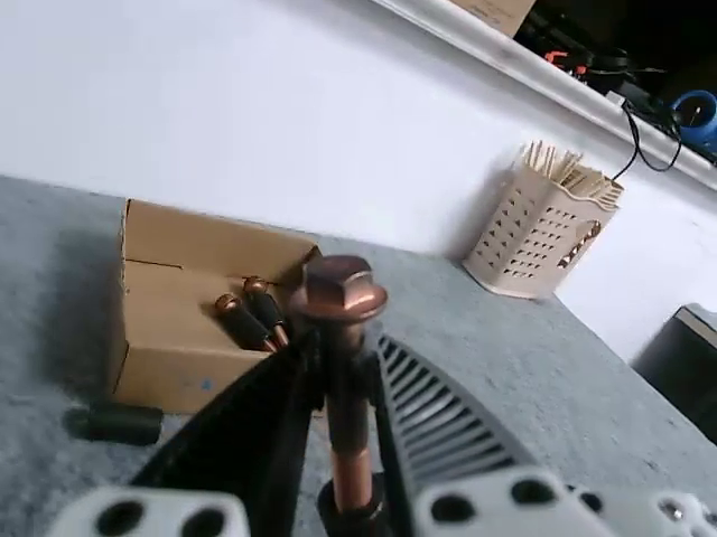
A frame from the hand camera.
sensor-to-surface at x=453, y=162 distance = 62.5 cm
the perforated beige holder at x=543, y=229 distance from the copper bolt at x=338, y=293 = 61.2 cm
camera-to-surface at x=539, y=103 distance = 63.0 cm
the copper bolt at x=338, y=293 depth from viewpoint = 11.6 cm
